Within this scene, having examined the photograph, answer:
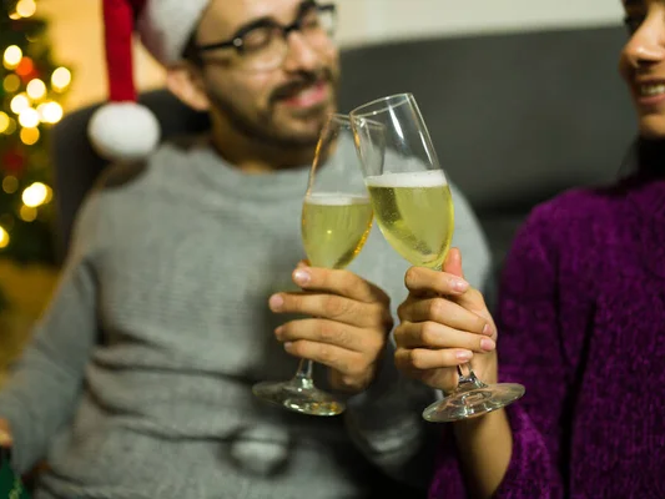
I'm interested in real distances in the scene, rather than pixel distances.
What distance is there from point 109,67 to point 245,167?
35 cm

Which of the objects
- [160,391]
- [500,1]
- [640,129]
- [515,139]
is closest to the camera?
[640,129]

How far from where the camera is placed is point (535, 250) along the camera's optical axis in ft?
3.86

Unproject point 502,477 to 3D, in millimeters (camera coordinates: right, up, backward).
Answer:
(244, -327, -1028)

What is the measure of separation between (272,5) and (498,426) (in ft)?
2.93

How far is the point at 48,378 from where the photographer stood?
59.9 inches

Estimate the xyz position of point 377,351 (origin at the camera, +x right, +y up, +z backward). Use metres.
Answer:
(0.06, -0.14, -1.00)

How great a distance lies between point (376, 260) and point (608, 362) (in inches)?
16.5

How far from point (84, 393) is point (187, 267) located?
1.30 ft

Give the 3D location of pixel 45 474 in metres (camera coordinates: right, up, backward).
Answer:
(-0.57, -0.45, -1.45)

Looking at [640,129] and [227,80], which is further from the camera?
[227,80]

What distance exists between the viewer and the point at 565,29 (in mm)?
1638

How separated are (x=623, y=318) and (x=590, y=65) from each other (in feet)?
2.46

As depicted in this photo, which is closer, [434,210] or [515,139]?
[434,210]

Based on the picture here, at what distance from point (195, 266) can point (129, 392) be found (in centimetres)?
27

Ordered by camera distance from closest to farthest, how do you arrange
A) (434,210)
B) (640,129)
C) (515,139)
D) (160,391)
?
(434,210)
(640,129)
(160,391)
(515,139)

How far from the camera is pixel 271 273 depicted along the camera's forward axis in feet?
4.40

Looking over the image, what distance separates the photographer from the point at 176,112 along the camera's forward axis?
1.77m

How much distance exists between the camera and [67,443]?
4.80 feet

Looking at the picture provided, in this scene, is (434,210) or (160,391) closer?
(434,210)

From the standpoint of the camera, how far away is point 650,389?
103 cm

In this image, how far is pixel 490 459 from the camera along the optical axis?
1.02 metres

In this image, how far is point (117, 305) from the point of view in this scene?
1441mm
